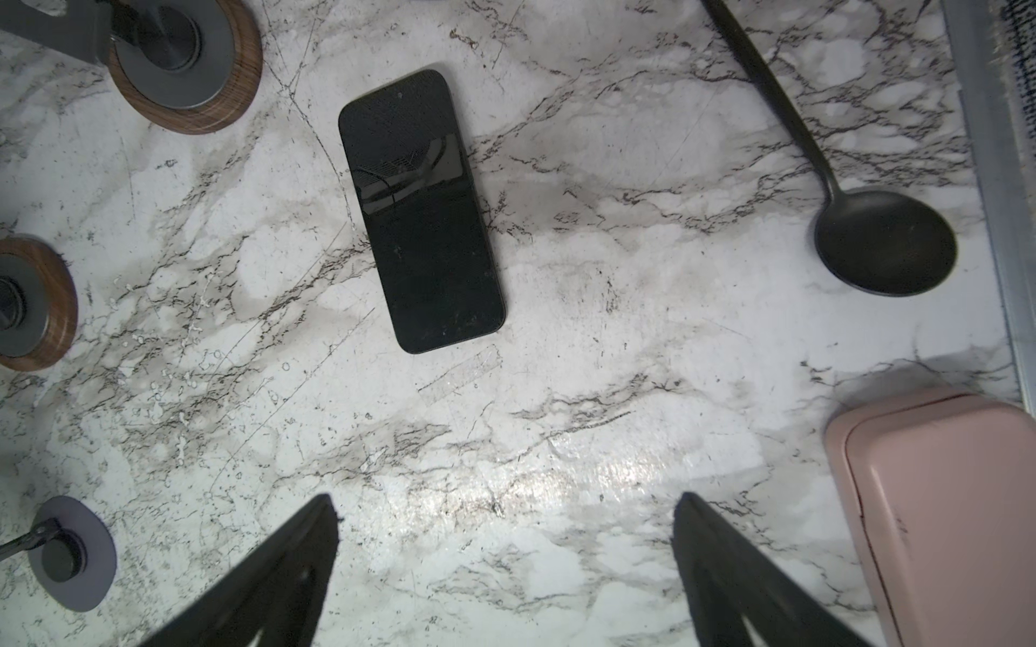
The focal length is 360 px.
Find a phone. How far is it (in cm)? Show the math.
Position in the image: (397, 126)
Edge pixels: (366, 226), (475, 197)
Apparent size = √((475 - 366)² + (226 - 197)²) = 113 px
Physical size ≈ 6.9 cm
Depth = focal length × physical size / apparent size = 360 × 6.9 / 113 = 22.0 cm
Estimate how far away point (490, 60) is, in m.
0.211
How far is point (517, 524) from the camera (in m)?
0.224
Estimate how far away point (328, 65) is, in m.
0.227
